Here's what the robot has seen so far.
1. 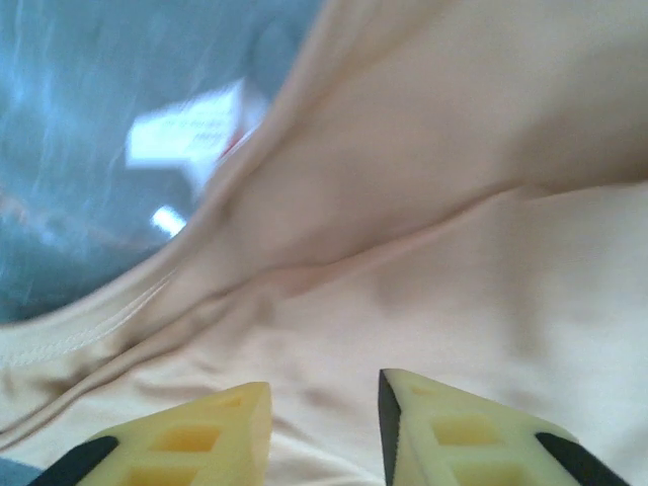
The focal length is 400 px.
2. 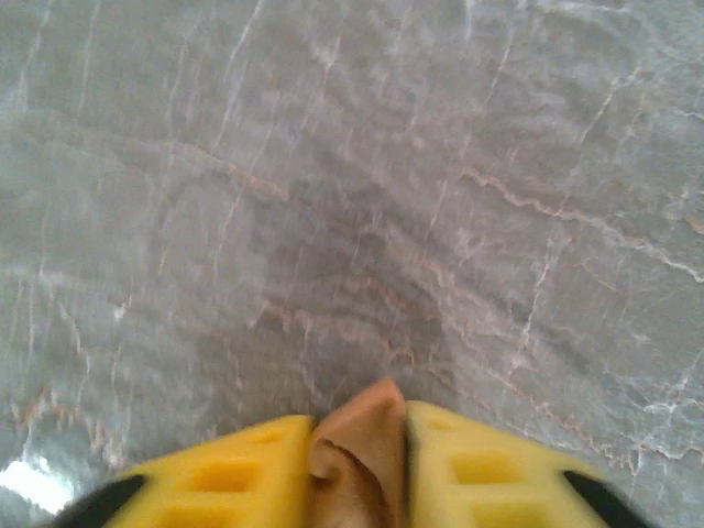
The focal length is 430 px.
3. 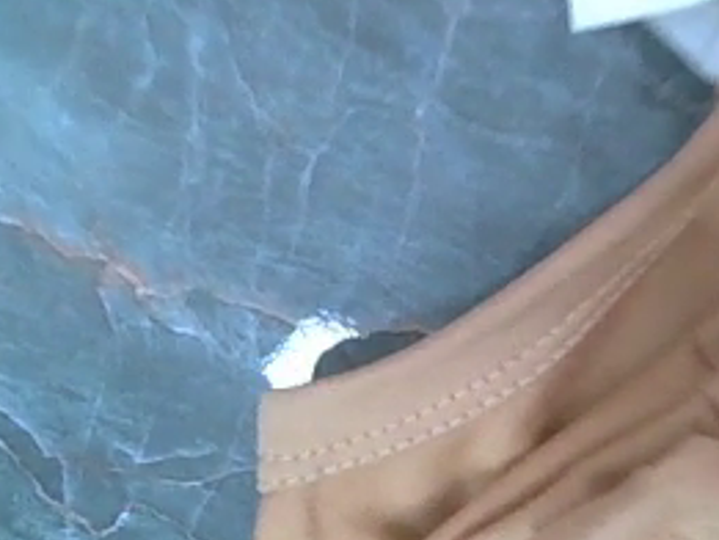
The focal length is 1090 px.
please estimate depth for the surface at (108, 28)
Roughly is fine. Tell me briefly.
The surface at (108, 28) sits about 170mm away.
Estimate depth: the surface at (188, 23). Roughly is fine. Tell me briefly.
Somewhere near 165mm.
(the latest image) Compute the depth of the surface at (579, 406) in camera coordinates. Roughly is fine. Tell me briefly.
The depth is 153mm.
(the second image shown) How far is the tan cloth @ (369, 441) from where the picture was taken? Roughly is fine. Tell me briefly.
Close to 80mm.
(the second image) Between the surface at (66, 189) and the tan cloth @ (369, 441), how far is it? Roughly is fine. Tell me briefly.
That's roughly 78mm.
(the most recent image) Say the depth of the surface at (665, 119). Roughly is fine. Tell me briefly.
I'd estimate 144mm.
